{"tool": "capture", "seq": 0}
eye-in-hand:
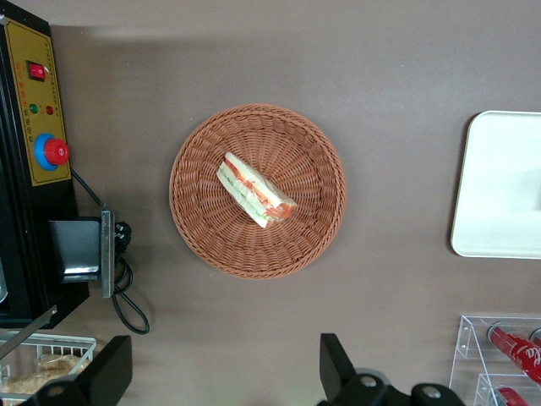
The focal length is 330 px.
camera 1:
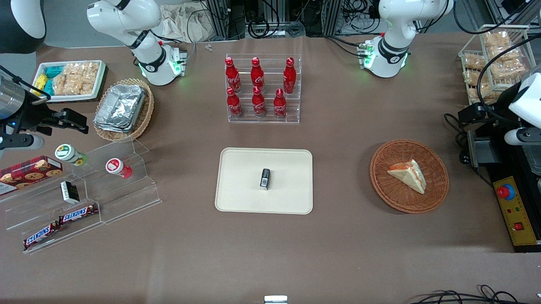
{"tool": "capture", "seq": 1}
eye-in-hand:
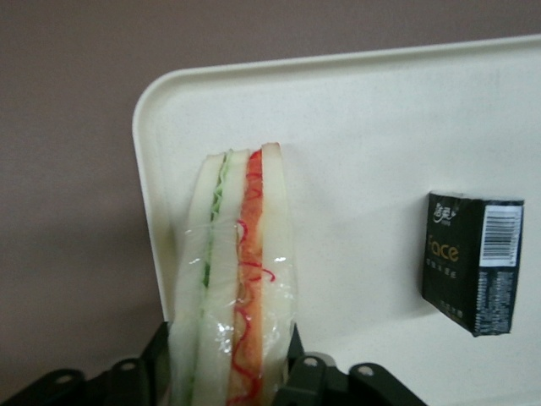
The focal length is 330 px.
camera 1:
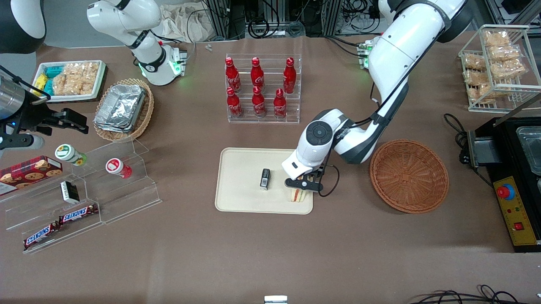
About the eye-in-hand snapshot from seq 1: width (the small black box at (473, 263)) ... 0.055 metres.
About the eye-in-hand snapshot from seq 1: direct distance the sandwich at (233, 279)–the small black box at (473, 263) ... 0.133 metres.
